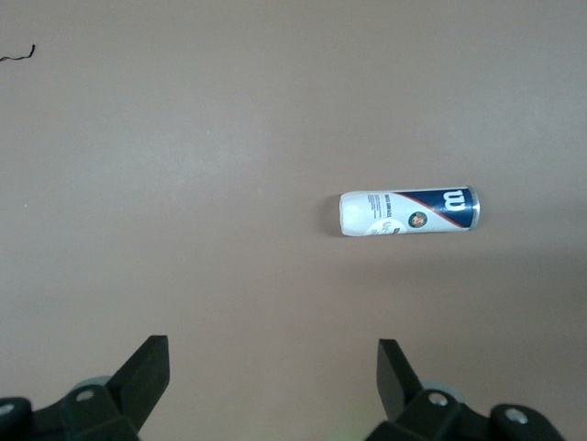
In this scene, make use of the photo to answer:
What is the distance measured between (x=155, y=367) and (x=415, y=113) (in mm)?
598

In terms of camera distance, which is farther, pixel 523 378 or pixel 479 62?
pixel 523 378

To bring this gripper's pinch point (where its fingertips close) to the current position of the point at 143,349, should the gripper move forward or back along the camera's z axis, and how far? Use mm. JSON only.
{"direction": "back", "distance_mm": 28}

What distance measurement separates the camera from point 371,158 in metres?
0.626

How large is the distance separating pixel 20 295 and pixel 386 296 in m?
0.694

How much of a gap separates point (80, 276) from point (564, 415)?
950mm

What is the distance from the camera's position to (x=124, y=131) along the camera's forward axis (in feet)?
2.073

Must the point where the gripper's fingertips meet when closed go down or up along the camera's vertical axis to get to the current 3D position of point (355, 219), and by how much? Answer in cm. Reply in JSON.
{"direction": "up", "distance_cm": 7.1}

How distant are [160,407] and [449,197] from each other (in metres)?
0.663

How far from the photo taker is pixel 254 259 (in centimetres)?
65.3

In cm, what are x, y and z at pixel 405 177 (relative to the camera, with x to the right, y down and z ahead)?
(19.4, -8.2, 62.8)

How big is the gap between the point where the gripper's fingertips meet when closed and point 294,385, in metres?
0.571

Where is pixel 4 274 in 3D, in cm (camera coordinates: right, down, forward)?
(-55.5, 9.5, 67.0)

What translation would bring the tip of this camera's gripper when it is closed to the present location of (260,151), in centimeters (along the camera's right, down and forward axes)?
(-5.2, -19.2, 46.5)

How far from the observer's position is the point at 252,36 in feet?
1.990

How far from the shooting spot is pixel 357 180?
2.070 ft

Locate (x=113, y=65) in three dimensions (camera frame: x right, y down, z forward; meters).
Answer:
(-0.322, -0.278, 0.619)

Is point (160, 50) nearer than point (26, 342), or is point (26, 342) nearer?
point (160, 50)

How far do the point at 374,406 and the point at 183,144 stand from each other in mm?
606

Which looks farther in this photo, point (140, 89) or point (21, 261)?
point (21, 261)

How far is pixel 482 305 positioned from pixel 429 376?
16.6 cm

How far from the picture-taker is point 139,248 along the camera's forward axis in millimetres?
656

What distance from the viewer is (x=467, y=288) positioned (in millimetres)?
648

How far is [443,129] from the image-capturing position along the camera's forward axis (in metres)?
0.616

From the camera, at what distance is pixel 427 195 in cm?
57.0
